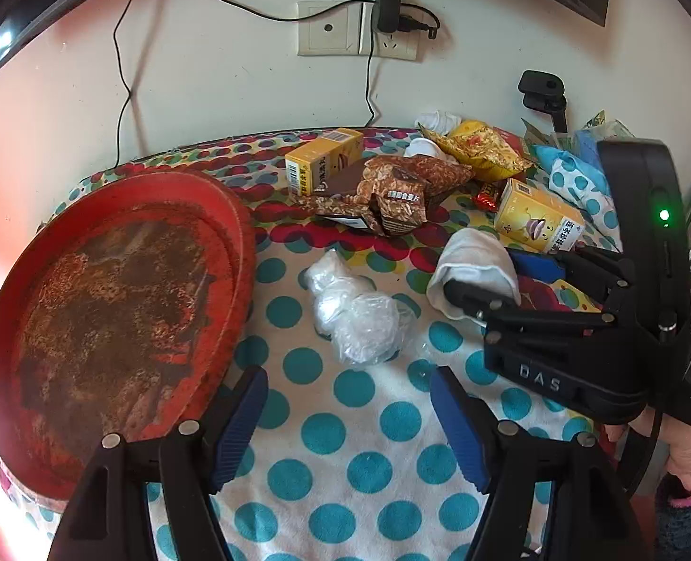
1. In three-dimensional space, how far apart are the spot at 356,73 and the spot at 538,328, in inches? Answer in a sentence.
Going straight from the spot at 356,73 to the spot at 538,328 covers 15.7 inches.
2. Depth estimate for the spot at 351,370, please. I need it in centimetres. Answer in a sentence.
From the viewpoint of this photo, the spot at 351,370 is 17.2 centimetres away.
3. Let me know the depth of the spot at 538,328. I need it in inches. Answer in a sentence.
From the lens, the spot at 538,328 is about 5.2 inches away.
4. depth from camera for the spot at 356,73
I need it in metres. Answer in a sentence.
The spot at 356,73 has a depth from the camera of 0.343 metres.
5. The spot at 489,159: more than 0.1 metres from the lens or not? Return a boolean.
True
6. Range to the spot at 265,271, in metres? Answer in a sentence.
From where the picture was taken, the spot at 265,271 is about 0.218 metres away.
